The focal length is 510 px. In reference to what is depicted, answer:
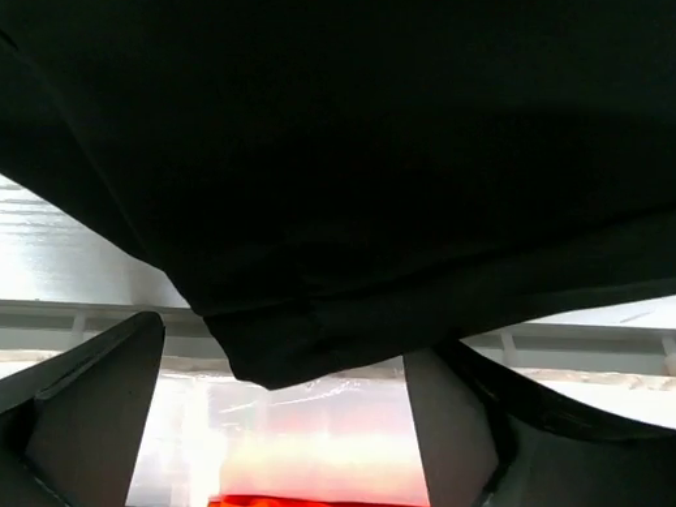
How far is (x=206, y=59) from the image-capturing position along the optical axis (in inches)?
2.64

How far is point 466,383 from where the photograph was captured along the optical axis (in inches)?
3.68

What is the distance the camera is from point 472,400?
90mm

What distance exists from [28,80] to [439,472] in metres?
0.106

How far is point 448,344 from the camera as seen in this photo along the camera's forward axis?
11.8 centimetres

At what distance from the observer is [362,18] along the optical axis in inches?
2.49

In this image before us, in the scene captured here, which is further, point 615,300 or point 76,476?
point 615,300

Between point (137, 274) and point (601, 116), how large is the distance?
3.81 inches

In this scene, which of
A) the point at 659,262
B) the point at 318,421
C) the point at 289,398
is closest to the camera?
the point at 659,262

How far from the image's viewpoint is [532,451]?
0.221 ft

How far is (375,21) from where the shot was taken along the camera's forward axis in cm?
6.4

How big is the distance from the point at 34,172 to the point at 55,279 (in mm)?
42

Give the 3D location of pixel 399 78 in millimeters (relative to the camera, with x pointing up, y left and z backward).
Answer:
(24, -8, -71)

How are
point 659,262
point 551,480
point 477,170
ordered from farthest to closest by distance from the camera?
point 659,262, point 477,170, point 551,480

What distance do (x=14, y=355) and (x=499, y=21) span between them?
155mm

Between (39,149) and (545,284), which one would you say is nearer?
(39,149)

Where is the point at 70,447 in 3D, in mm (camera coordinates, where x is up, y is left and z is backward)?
(-36, 49, -89)

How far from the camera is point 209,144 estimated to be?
0.080m

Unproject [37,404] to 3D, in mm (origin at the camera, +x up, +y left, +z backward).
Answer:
(-25, 49, -78)

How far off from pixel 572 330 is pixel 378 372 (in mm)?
60

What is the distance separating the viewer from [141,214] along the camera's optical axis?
3.71 inches

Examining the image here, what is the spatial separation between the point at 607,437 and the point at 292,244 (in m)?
0.063

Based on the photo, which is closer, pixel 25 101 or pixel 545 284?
pixel 25 101
